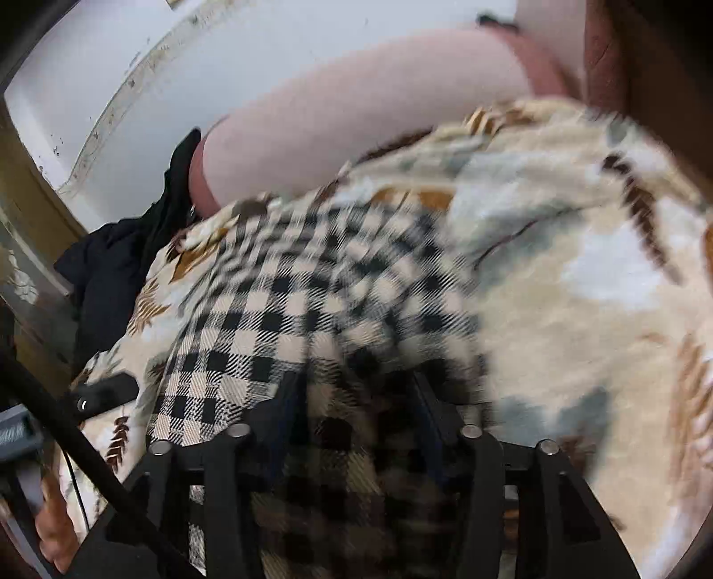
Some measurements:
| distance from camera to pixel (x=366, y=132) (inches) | 14.8 |
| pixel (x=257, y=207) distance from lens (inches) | 17.7 |
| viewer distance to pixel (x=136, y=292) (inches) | 17.7 |
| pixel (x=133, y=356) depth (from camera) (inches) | 14.0 |
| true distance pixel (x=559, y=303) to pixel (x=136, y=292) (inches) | 26.5 |
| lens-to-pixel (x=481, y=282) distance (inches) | 7.6 |
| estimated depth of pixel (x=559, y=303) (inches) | 5.8 |
